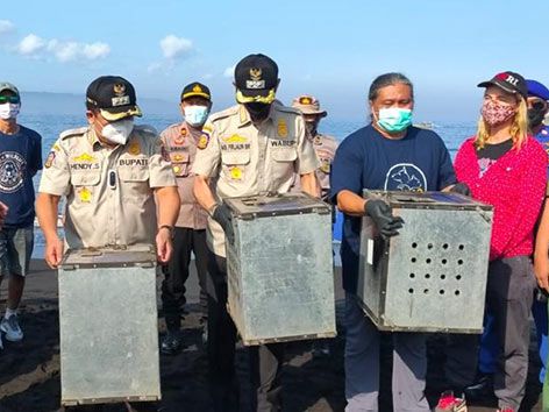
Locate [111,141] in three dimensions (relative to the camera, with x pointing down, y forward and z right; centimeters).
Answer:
(-34, 329, -85)

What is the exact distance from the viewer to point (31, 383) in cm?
441

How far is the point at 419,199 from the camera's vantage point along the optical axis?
9.36 feet

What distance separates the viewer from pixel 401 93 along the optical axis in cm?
319

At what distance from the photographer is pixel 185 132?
17.5 ft

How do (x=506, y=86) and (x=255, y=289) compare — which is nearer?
(x=255, y=289)

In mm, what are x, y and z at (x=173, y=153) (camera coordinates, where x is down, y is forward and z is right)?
(-437, 5243, -832)

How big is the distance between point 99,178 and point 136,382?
1.11m

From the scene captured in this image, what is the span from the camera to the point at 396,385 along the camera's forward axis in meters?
3.42

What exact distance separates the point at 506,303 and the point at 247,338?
1715mm

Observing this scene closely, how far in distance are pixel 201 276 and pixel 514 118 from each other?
250cm

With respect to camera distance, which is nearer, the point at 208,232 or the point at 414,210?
the point at 414,210

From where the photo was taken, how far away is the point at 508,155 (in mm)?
3598

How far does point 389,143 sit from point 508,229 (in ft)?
2.97

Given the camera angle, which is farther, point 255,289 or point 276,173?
point 276,173

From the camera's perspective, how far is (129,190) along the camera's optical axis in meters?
3.41

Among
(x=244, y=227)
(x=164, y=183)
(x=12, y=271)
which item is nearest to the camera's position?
(x=244, y=227)

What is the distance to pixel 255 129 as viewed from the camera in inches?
140

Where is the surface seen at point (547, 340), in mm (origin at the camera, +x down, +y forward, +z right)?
(921, 4492, 1865)

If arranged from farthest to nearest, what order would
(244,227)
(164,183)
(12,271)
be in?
(12,271), (164,183), (244,227)

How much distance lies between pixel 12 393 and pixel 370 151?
9.50ft

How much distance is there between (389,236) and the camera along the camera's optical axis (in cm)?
273

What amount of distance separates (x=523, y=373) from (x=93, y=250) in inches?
101
